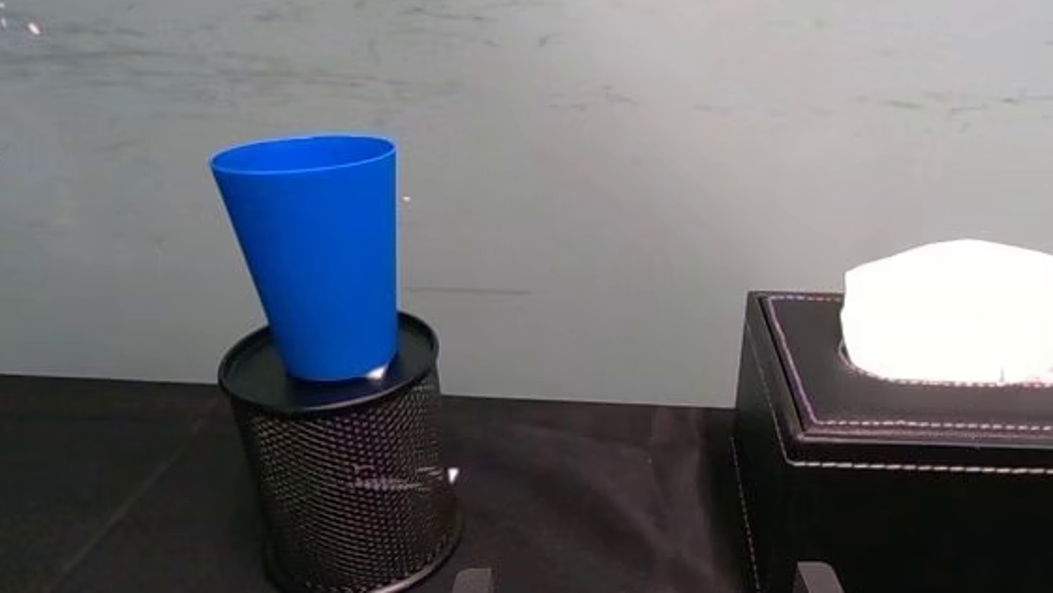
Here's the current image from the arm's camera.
Prompt: For the blue cup near (310, 201), is its width over 10 cm?
Response: no

Prompt: So how long's the blue cup near (310, 201)?
Response: 9.2 cm

